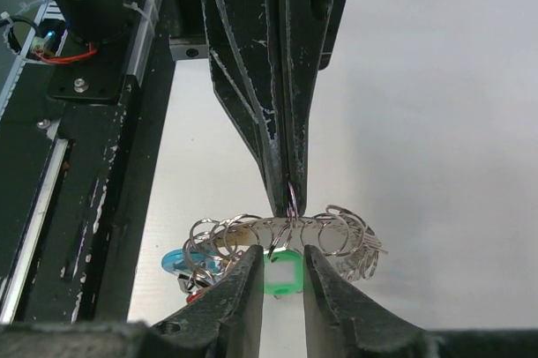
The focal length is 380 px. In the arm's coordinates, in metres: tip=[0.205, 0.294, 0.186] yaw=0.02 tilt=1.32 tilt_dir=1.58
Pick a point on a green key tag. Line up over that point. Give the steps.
Green key tag: pixel (287, 262)
Where the gripper would land: (281, 267)
Error right in the picture ≈ 0.003 m
Error up in the picture ≈ 0.003 m
Picture right, in the arm's axes = (cos(yaw), sin(yaw)) = (cos(0.02), sin(0.02)) = (1.000, 0.020)
Picture up, in the arm's axes = (-sin(yaw), cos(yaw)) = (-0.020, 1.000)
Move = error right × picture right + error up × picture up = 0.003 × (1.000, 0.020) + 0.003 × (-0.020, 1.000) = (0.003, 0.003) m
Goal = tip + move = (0.205, 0.294) + (0.003, 0.003) = (0.208, 0.297) m
Length of the move = √(0.003² + 0.003²) = 0.004 m
Lined up before the move (within 0.02 m)? 0.004 < 0.02, so yes
